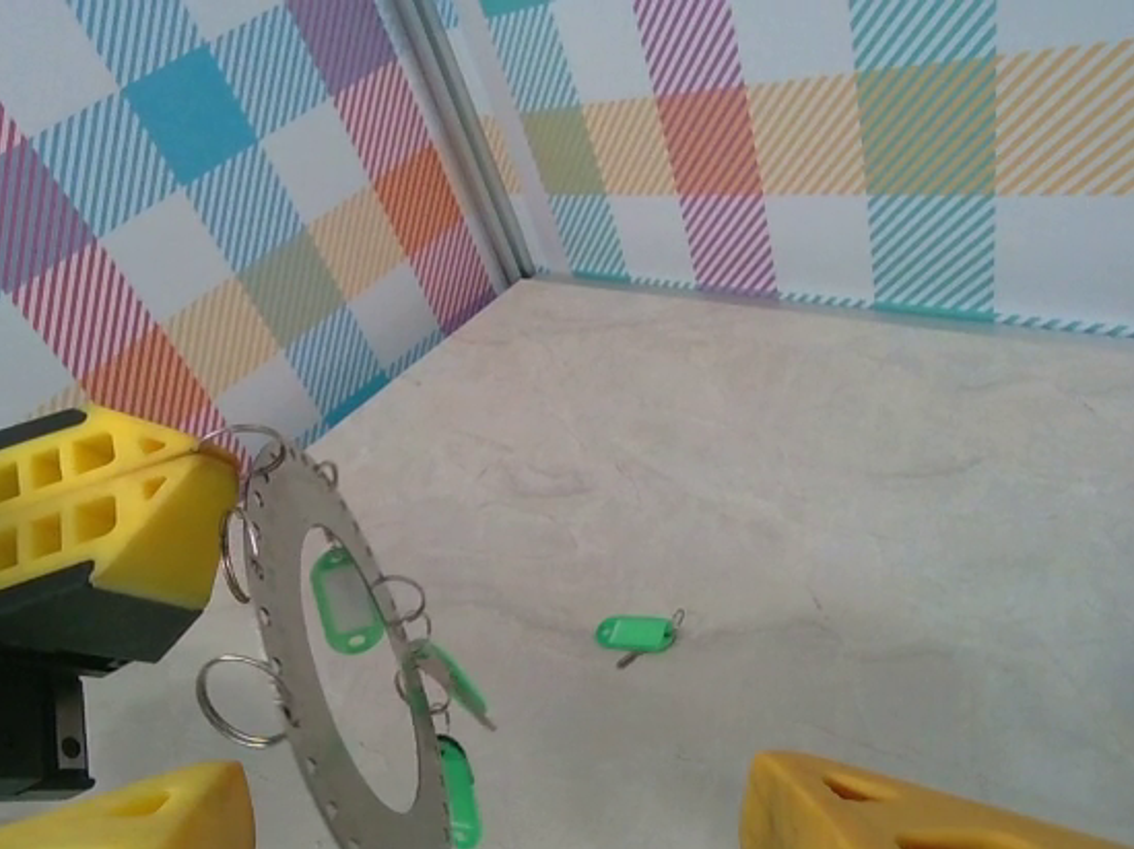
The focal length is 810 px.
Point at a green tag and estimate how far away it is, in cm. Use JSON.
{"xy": [351, 617], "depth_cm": 21.1}
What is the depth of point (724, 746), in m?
0.399
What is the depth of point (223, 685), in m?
0.578
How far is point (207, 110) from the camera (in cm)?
71.1
